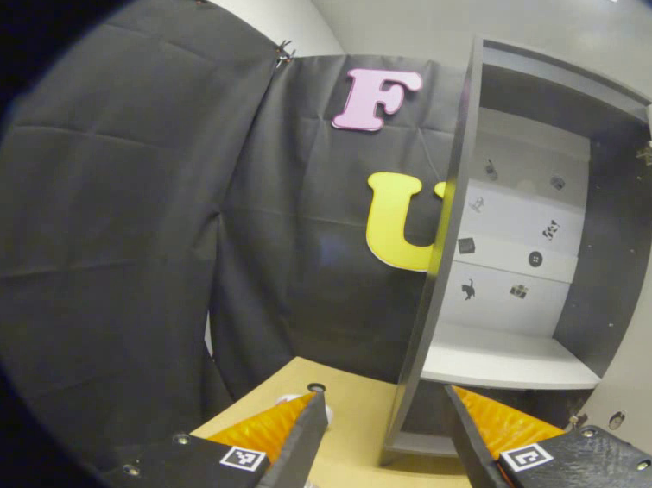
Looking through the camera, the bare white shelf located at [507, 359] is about 0.392 m away.
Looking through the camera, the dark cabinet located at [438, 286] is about 0.333 m away.
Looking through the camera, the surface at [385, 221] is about 0.821 m away.
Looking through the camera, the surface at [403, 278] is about 0.799 m away.
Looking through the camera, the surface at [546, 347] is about 0.430 m away.
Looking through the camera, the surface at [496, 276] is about 0.562 m away.
